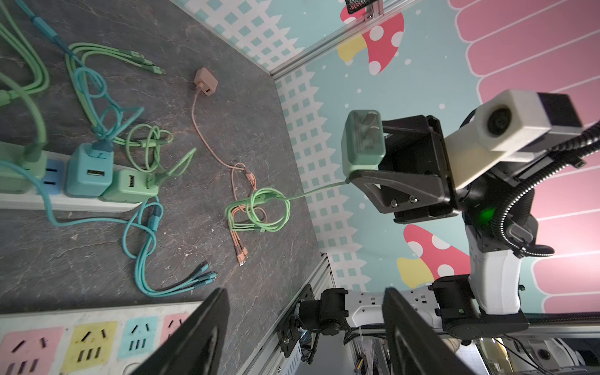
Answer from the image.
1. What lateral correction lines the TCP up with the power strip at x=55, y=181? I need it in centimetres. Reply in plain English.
Around 24.7 cm left.
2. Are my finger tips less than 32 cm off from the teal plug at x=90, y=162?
Yes.
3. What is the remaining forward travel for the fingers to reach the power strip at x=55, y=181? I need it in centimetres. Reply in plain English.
About 12.9 cm.
